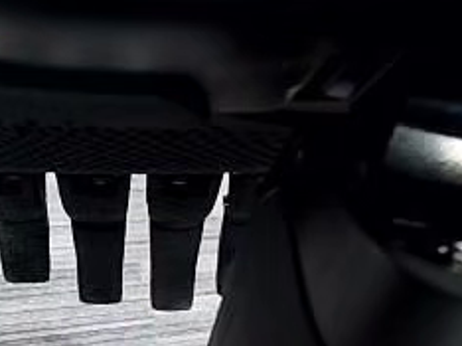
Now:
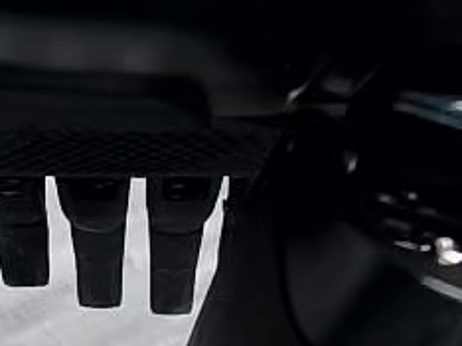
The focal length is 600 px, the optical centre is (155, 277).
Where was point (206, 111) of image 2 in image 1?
on the gripper
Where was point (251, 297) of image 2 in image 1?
on the gripper
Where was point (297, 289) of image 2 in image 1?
on the gripper
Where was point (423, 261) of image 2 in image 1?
on the gripper
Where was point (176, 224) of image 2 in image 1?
on the gripper
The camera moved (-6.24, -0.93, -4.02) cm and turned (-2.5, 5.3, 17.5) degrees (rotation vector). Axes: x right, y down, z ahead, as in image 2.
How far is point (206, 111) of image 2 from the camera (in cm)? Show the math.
Match in image 1: it moves with the camera, so can't triangulate
Depth ≈ 6.1 cm
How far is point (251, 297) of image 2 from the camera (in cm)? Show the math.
Match in image 1: it moves with the camera, so can't triangulate
Depth ≈ 5.9 cm
